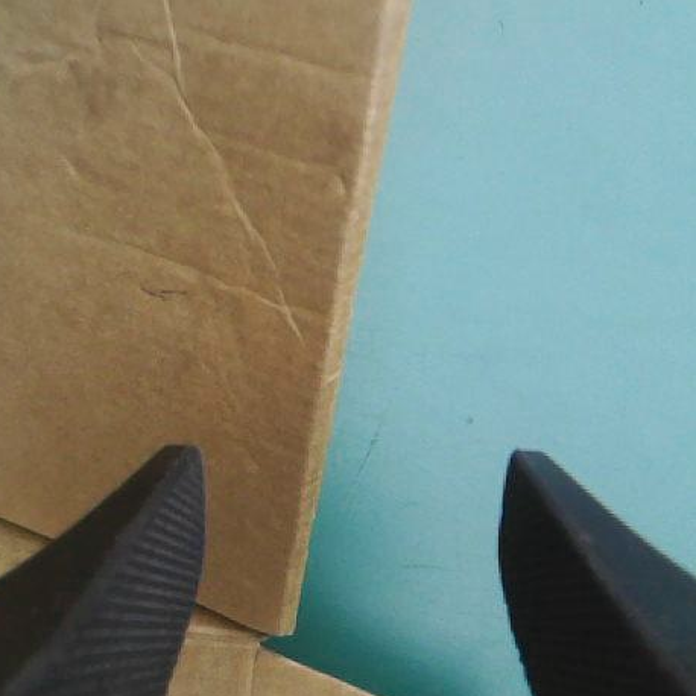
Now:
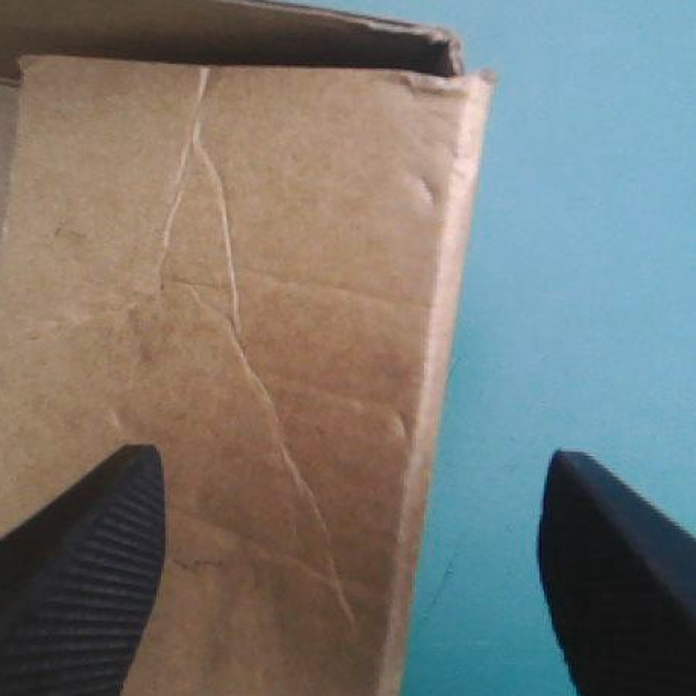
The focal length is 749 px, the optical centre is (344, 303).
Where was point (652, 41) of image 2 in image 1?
[505, 69]
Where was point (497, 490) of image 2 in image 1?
[411, 374]
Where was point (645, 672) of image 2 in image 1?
on the gripper
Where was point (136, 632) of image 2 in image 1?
on the gripper
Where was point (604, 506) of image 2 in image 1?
on the gripper
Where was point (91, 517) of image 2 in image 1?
on the gripper
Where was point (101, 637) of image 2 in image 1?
on the gripper
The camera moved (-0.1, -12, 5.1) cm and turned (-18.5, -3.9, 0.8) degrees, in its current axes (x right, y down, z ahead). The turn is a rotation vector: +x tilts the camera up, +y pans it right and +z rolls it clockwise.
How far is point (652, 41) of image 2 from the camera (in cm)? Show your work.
Match in image 1: (505, 69)
Lens distortion: small
With the camera's turn undone = (505, 69) rotated by (18.5, 3.9, -0.8) degrees = (588, -250)
Disparity in y = -250 - 41 = -291 px
Pixels from centre = -250 - 303 = -553 px
Depth = (focal length × move down - pixels from centre × move ahead) / disparity = (749 × (-12) - (-553) × 5.1) / (-291) = (-8988 - (-2820.3)) / (-291) = -6167.7 / (-291) = 21.2 cm
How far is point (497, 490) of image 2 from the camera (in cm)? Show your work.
Match in image 1: (411, 374)
Lens distortion: small
With the camera's turn undone = (411, 374) rotated by (18.5, 3.9, -0.8) degrees = (465, 127)
Disparity in y = 127 - 490 = -363 px
Pixels from centre = 127 - 303 = -176 px
Depth = (focal length × move down - pixels from centre × move ahead) / disparity = (749 × (-12) - (-176) × 5.1) / (-363) = (-8988 - (-897.6)) / (-363) = -8090.4 / (-363) = 22.3 cm
